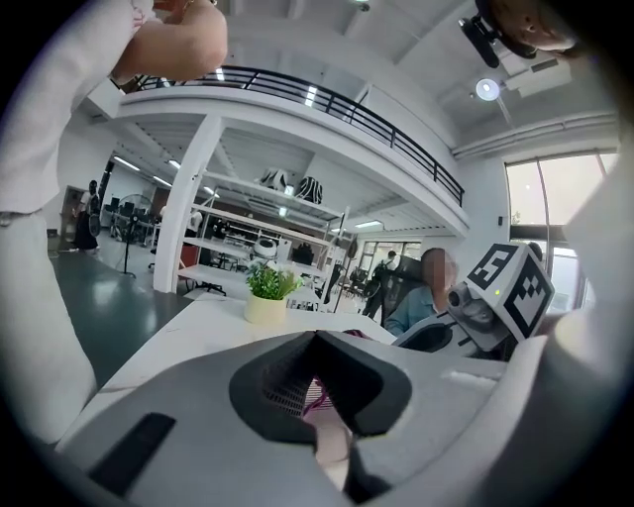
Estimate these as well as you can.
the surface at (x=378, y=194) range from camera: 2.99 m
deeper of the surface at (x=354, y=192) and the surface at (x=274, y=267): The surface at (x=354, y=192)
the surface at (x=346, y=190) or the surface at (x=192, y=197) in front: The surface at (x=192, y=197)
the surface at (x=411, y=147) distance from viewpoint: 2.29 m
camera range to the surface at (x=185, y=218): 1.47 m
